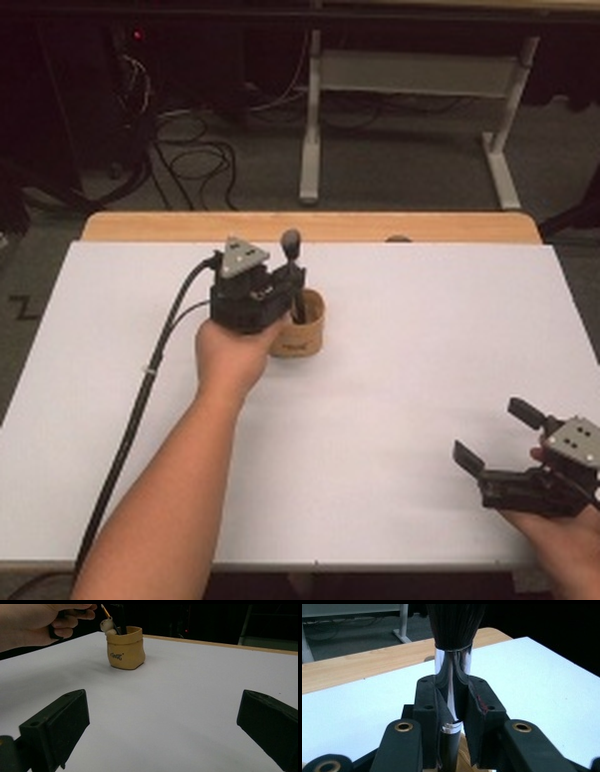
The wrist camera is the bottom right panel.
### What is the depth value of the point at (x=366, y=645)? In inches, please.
The z-distance from the camera to the point at (x=366, y=645) is 65.2 in.

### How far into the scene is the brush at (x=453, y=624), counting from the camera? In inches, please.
The scene depth at the brush at (x=453, y=624) is 3.1 in.

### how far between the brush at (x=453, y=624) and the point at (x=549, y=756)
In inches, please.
The brush at (x=453, y=624) and the point at (x=549, y=756) are 2.0 in apart.

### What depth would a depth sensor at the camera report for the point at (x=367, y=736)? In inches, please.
The depth of the point at (x=367, y=736) is 9.1 in.

